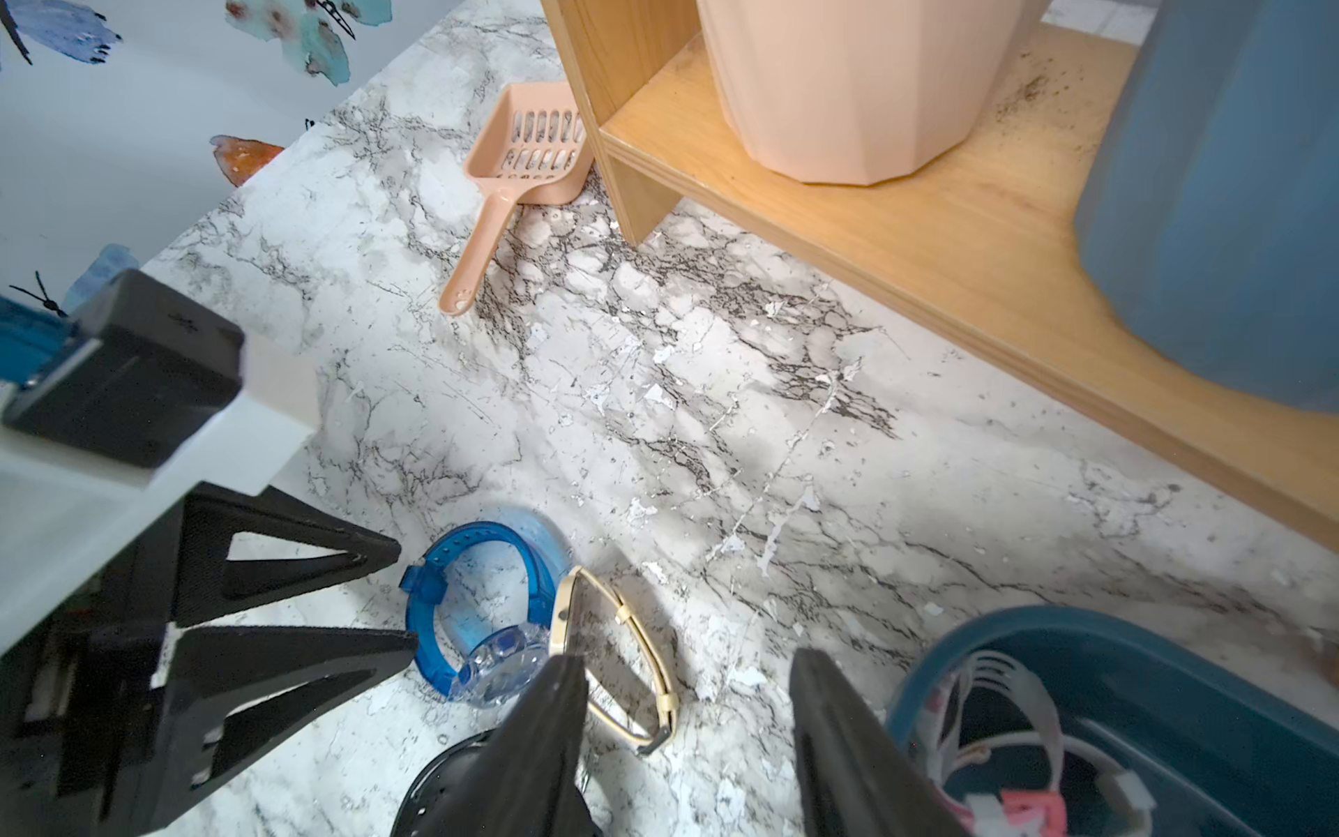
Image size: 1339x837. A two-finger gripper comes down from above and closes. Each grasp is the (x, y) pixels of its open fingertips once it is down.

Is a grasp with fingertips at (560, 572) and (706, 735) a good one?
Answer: Yes

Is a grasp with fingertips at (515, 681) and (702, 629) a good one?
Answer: No

